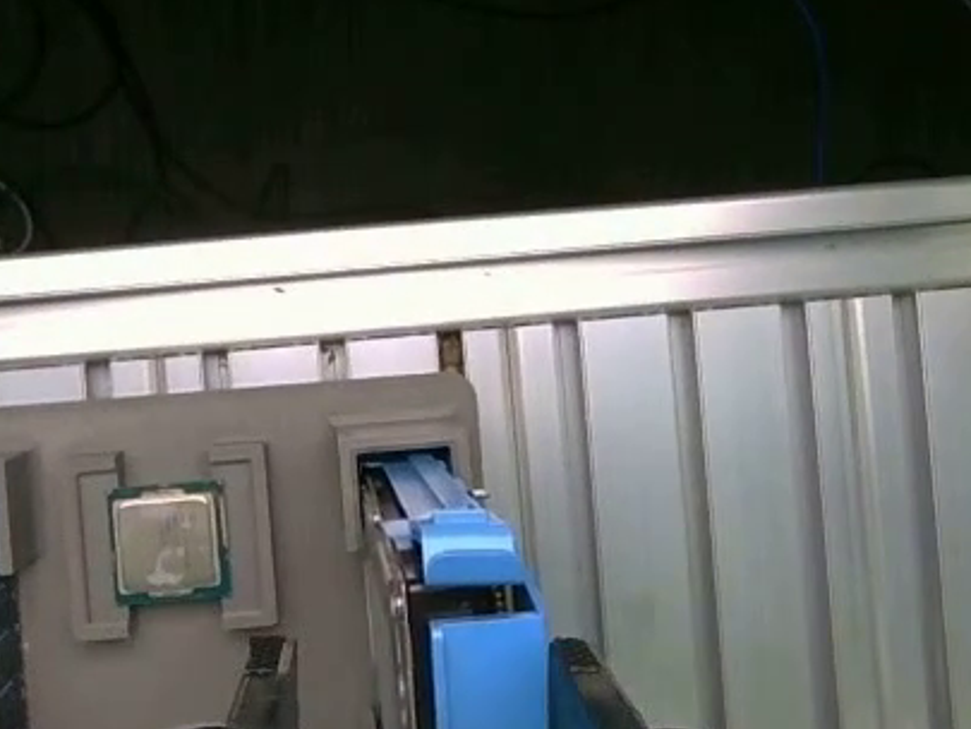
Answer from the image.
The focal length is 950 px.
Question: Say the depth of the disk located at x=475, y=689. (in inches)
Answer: Roughly 6.4in.

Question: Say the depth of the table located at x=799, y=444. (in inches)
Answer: Roughly 12.9in.

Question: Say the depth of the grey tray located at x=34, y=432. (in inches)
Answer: Roughly 12.3in.

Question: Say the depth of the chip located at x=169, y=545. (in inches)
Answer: Roughly 11.8in.

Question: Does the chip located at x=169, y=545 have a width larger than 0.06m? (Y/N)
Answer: N.

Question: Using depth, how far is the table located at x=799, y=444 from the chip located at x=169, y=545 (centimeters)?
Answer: Roughly 21.7cm.

